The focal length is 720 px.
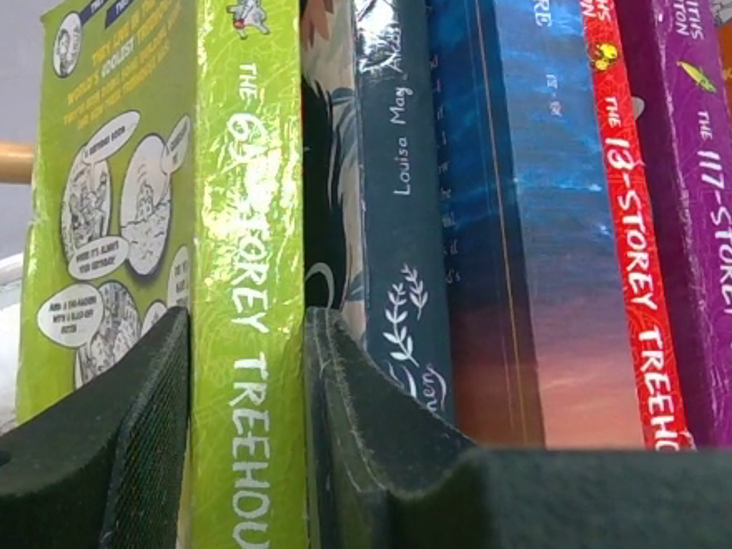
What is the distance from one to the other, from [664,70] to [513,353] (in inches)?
3.67

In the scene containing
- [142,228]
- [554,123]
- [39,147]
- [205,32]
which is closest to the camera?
[205,32]

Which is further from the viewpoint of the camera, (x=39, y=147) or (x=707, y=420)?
(x=39, y=147)

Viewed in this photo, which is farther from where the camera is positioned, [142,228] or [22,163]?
[22,163]

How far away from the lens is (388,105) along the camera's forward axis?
158mm

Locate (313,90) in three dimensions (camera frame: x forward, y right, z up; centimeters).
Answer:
(16.2, -1.2, 4.2)

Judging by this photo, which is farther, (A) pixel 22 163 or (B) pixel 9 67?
(B) pixel 9 67

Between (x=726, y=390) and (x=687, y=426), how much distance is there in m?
0.013

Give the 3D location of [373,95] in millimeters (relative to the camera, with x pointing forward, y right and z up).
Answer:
(157, 1, 39)

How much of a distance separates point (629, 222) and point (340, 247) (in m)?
0.073

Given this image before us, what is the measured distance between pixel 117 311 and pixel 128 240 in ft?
0.063

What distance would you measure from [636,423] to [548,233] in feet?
0.135

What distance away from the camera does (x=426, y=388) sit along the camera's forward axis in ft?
0.498

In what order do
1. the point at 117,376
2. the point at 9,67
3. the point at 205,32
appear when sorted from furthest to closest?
the point at 9,67
the point at 205,32
the point at 117,376

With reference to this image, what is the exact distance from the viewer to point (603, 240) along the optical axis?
6.08 inches

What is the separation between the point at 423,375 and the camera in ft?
0.499

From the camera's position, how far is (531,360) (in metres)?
0.144

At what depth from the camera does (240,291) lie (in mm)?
128

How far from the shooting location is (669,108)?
189 mm

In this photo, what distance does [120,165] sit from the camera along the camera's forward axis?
0.190m

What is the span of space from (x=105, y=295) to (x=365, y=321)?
0.271 feet

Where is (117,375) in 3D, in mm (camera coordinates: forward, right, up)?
(101, -36, -14)

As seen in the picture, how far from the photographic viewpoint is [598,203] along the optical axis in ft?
0.510
